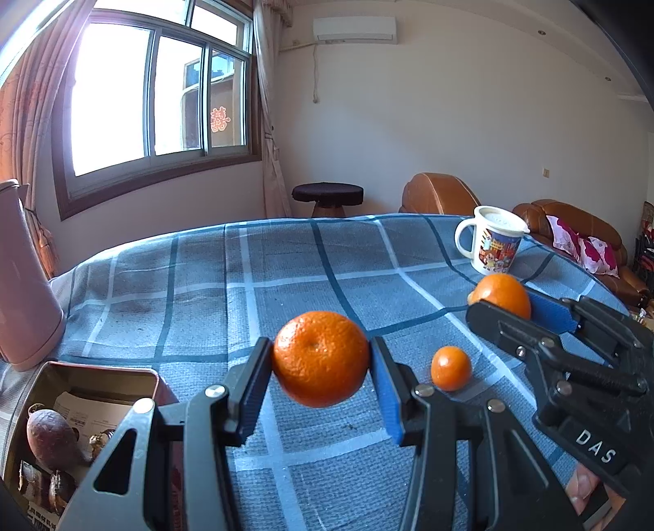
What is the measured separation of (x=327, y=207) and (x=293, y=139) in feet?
2.914

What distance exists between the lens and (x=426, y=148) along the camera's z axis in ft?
6.461

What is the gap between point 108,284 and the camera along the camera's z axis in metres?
0.260

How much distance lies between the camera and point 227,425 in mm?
66

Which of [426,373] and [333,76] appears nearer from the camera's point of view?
[426,373]

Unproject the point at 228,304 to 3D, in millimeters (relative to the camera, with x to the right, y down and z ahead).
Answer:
(-102, 28, 268)

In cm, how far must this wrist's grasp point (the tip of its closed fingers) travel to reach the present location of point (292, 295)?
16.4

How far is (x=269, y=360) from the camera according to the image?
0.347ft

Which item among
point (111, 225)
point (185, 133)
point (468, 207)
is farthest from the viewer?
point (185, 133)

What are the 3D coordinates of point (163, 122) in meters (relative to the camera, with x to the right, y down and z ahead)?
(-0.933, -0.943, 1.057)

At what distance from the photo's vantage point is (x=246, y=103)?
68.01 inches

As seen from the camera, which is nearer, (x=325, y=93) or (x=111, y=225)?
(x=111, y=225)

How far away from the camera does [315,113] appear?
2042 mm

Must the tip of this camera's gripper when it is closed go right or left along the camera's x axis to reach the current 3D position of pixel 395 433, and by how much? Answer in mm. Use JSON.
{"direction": "right", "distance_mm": 25}

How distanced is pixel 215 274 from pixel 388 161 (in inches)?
90.17

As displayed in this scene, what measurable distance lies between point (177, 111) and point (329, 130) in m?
1.445

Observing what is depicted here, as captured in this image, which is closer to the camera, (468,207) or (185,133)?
(468,207)

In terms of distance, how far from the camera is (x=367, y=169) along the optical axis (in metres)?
2.218

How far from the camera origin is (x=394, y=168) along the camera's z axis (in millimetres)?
2148

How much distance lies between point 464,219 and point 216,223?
1.644 metres

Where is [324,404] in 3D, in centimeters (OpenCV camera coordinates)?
(0.2, 5.5, 10.0)

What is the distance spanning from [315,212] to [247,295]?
6.255ft

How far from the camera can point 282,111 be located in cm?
206.9

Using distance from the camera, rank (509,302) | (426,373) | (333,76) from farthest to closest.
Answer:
(333,76)
(426,373)
(509,302)

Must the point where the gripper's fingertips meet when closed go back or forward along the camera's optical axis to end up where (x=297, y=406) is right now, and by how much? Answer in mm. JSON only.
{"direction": "forward", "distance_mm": 37}

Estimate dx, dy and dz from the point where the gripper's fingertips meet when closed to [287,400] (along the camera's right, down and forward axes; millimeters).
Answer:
(-24, 56, 40)

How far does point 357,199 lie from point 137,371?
2003mm
